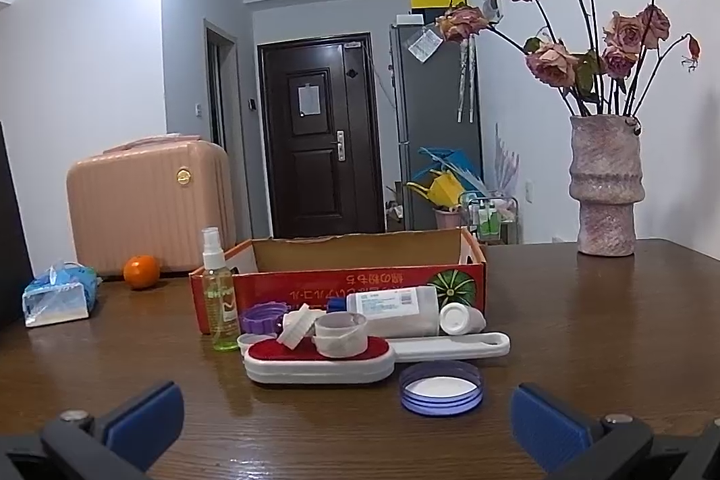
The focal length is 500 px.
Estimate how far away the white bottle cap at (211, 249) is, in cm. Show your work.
True size ≈ 4.2 cm
Endpoints: (207, 228), (215, 269)
Size in pixels = √((215 - 207)² + (269 - 228)²) = 42 px
Depth = focal length × true size / size in pixels = 500 × 4.2 / 42 = 50.0 cm
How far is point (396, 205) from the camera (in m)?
4.528
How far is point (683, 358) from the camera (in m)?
0.388
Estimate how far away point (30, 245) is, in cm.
314.8
